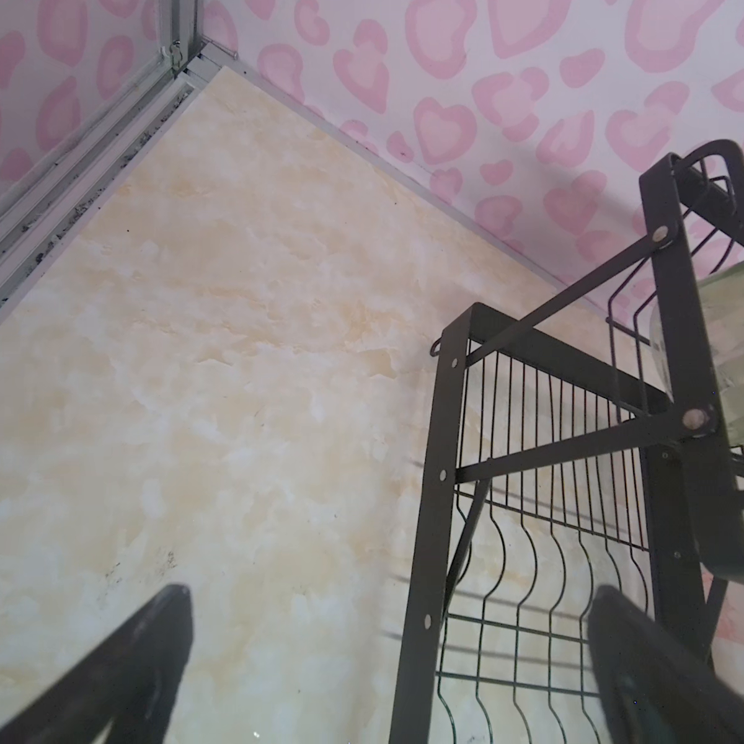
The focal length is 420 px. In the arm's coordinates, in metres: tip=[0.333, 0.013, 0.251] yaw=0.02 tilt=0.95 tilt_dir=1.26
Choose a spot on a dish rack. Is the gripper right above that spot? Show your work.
Dish rack: at (531, 409)
Spot straight below the gripper: (237, 584)
Gap right in the image ≈ 0.292 m
Gap up in the image ≈ 0.158 m
Image right, in the arm's axes = (cos(yaw), sin(yaw)) = (cos(0.02), sin(0.02)) = (1.000, 0.020)
Image up, in the arm's axes = (-sin(yaw), cos(yaw)) = (-0.020, 1.000)
Move = gap right × image right + gap up × image up = 0.292 × (1.000, 0.020) + 0.158 × (-0.020, 1.000) = (0.289, 0.164) m
New position = tip + move = (0.333, 0.013) + (0.289, 0.164) = (0.622, 0.177) m
Distance to move = √(0.289² + 0.164²) = 0.332 m
Lined up (within 0.02 m)? 0.332 ≥ 0.02, so no
